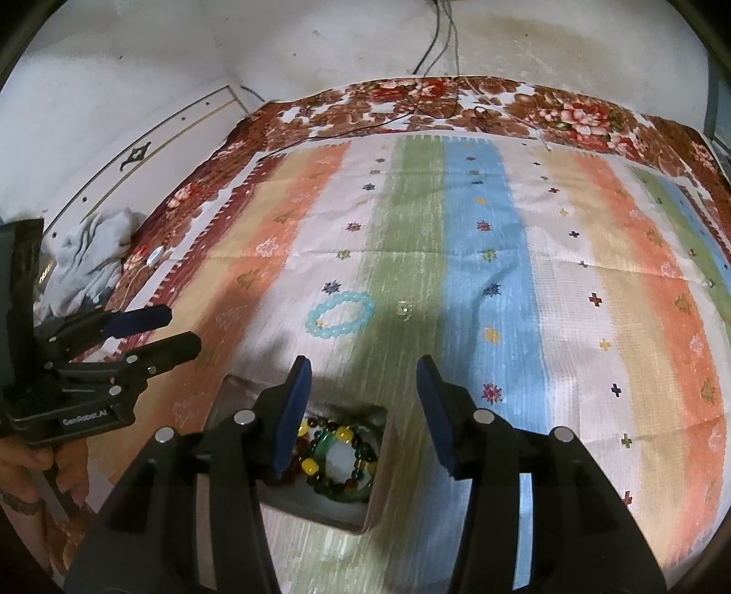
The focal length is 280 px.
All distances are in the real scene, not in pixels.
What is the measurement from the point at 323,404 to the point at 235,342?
0.551ft

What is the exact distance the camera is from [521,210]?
370 millimetres

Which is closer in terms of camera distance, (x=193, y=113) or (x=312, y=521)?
(x=312, y=521)

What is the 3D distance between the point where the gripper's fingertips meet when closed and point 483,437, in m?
0.07

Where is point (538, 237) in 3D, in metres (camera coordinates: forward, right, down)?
(0.328, 0.238, -0.080)

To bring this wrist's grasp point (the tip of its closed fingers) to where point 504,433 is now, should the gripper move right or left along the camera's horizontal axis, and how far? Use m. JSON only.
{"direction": "right", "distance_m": 0.039}

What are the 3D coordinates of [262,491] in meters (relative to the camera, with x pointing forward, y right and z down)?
(0.200, -0.096, 0.181)

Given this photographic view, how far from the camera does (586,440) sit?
0.17 metres

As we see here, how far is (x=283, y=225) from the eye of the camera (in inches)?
17.82

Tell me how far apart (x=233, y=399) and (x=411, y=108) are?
2.823 ft

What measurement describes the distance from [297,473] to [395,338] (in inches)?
6.56

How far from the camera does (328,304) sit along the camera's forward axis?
1.062 feet

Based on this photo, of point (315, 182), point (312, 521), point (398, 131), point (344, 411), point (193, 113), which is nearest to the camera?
point (312, 521)

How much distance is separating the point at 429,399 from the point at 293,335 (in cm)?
23.4

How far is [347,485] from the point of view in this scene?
194mm

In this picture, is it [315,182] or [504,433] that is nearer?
[504,433]

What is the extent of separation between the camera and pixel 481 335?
0.867ft

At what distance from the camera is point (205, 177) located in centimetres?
70.1

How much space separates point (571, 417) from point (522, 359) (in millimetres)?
79

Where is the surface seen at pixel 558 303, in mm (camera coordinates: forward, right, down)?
(265, 220, 9)

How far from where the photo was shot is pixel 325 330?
30.5 centimetres

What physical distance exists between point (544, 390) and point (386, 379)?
15.4cm

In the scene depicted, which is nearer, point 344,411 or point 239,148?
point 344,411

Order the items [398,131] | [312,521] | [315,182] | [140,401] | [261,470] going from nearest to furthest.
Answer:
[261,470]
[312,521]
[140,401]
[315,182]
[398,131]

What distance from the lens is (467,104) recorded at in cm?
67.6

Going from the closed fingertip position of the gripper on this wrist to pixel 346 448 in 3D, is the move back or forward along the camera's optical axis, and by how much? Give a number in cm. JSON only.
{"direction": "forward", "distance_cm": 9.1}

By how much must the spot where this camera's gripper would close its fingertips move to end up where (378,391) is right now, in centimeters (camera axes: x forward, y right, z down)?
(12.5, 1.1, 5.4)
